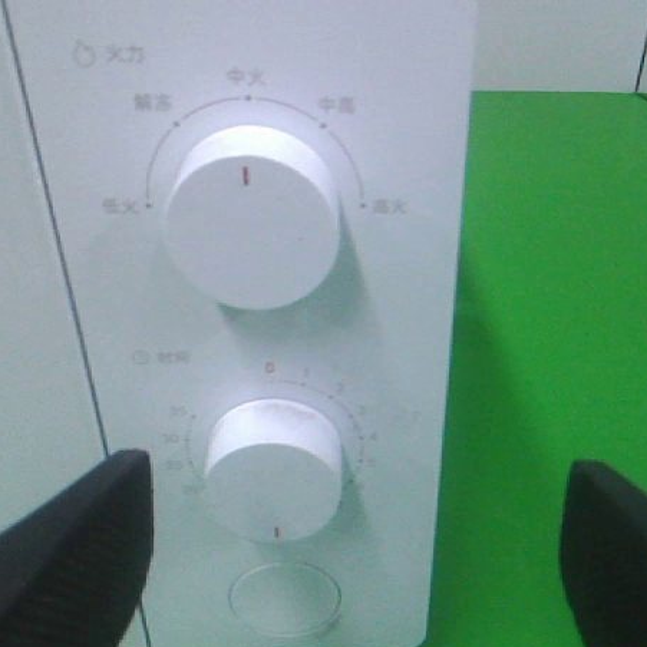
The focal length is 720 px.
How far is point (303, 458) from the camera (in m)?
0.186
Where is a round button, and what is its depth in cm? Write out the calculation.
Pixel: (284, 600)
Endpoints: (228, 601), (340, 601)
Size in the image = 340 - 228 = 112 px
Real size ≈ 3.7 cm
Depth = focal length × real size / size in the image = 720 × 3.7 / 112 = 23.8 cm
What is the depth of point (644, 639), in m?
0.095
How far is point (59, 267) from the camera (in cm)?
17.0
